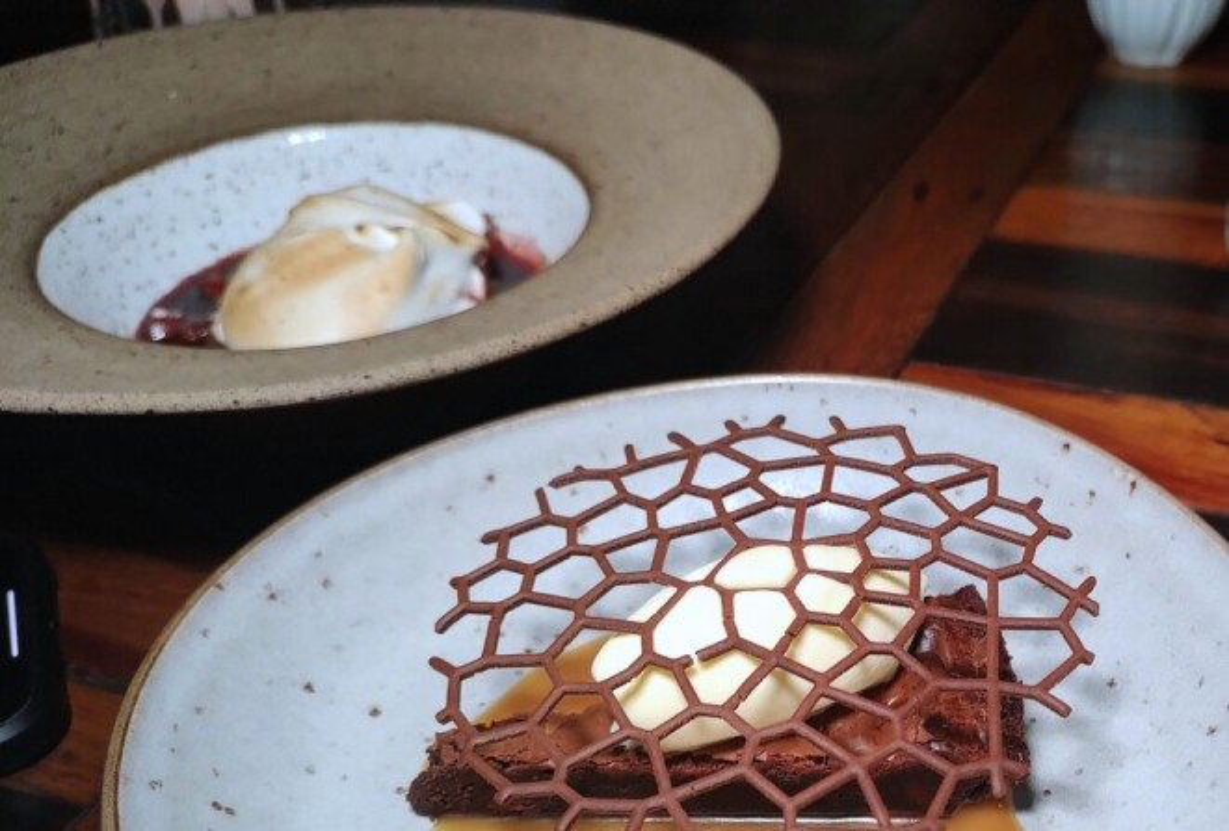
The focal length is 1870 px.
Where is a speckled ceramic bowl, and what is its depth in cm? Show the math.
Pixel: (268, 186)
Endpoints: (41, 250), (562, 164)
Apparent size = sqrt((562 - 41)^2 + (250 - 164)^2) = 528 px
True size: about 15.1 cm
Depth = focal length * true size / apparent size = 1870 * 15.1 / 528 = 53.5 cm
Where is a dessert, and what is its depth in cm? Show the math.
Pixel: (778, 759)
Endpoints: (409, 798), (1023, 709)
Apparent size = sqrt((1023 - 409)^2 + (798 - 709)^2) = 620 px
True size: about 11.2 cm
Depth = focal length * true size / apparent size = 1870 * 11.2 / 620 = 33.8 cm
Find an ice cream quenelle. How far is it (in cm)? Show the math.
Pixel: (757, 627)
Endpoints: (597, 679), (925, 579)
Apparent size = sqrt((925 - 597)^2 + (679 - 579)^2) = 343 px
True size: about 6.2 cm
Depth = focal length * true size / apparent size = 1870 * 6.2 / 343 = 33.8 cm
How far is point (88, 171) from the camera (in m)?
0.526
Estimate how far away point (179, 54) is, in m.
0.569
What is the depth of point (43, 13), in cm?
64.5
